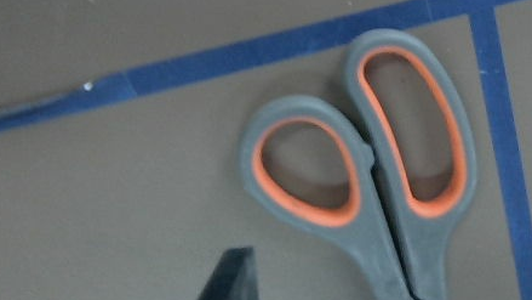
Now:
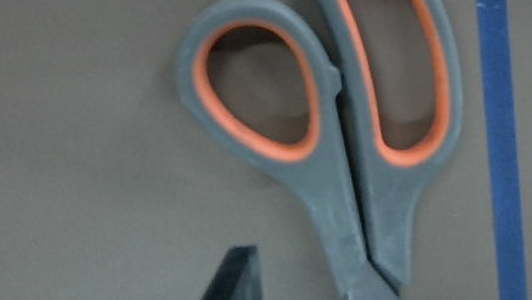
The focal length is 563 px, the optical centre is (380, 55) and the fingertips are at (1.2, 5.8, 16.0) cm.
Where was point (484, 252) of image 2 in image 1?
[507, 275]
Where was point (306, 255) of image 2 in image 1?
[358, 297]
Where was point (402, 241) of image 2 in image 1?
[437, 277]
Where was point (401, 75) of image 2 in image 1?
[423, 141]
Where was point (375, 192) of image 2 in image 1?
[410, 241]
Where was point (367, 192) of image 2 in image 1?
[404, 242]
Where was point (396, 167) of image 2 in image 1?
[426, 218]
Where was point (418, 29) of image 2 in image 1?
[433, 102]
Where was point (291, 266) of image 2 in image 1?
out of view
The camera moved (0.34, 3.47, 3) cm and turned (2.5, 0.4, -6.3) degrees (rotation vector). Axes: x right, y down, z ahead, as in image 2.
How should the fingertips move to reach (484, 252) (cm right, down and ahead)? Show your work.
Same point in image 1: (507, 275)
Lens distortion: small
Corrected for the turn = (507, 275) rotated by (-2.5, -0.4, 6.3) degrees = (479, 316)
Disparity in y = 316 - 252 = 64 px
Pixels from centre = 316 - 55 = 261 px
Depth = (focal length * move down - pixels from centre * move ahead) / disparity = (563 * 3.47 - 261 * 3) / 64 = (1953.61 - 783) / 64 = 1170.61 / 64 = 18.3 cm
Right of the camera = (x - centre x) * depth / focal length = (484 - 380) * 18.3 / 563 = 3.4 cm
Down from the camera = (y - centre y) * depth / focal length = (252 - 55) * 18.3 / 563 = 6.4 cm
From the fingertips = (right, down, depth) - fingertips = (3.4, 6.4, 18.3) - (1.2, 5.8, 16.0) = (2.2, 0.6, 2.3) cm
Is that point where the fingertips would close? no
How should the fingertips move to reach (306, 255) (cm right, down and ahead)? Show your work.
Same point in image 1: (358, 297)
Lens distortion: small
Corrected for the turn = (358, 297) rotated by (-2.5, -0.4, 6.3) degrees = (325, 323)
Disparity in y = 323 - 255 = 68 px
Pixels from centre = 323 - 55 = 268 px
Depth = (focal length * move down - pixels from centre * move ahead) / disparity = (563 * 3.47 - 268 * 3) / 68 = (1953.61 - 804) / 68 = 1149.61 / 68 = 16.9 cm
Right of the camera = (x - centre x) * depth / focal length = (306 - 380) * 16.9 / 563 = -2.2 cm
Down from the camera = (y - centre y) * depth / focal length = (255 - 55) * 16.9 / 563 = 6.0 cm
From the fingertips = (right, down, depth) - fingertips = (-2.2, 6.0, 16.9) - (1.2, 5.8, 16.0) = (-3.4, 0.2, 0.9) cm
Is that point where the fingertips would close? maybe
